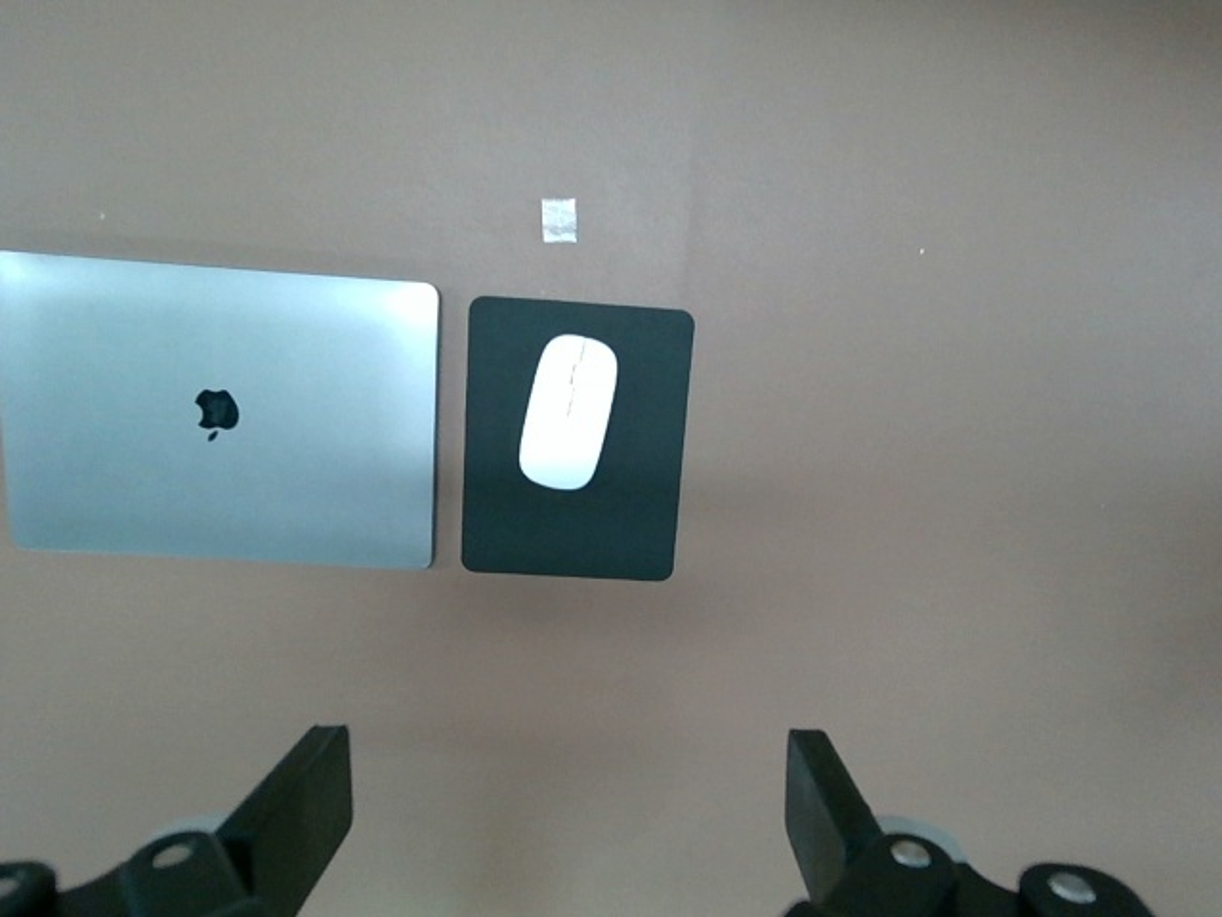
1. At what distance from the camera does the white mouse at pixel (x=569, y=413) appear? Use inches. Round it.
21 inches
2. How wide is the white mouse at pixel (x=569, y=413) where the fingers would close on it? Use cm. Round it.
6 centimeters
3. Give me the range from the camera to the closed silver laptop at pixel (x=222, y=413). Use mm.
529 millimeters
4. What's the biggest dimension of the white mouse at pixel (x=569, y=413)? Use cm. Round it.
11 centimeters
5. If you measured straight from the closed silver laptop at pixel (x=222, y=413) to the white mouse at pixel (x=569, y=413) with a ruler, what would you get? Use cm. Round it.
25 centimeters
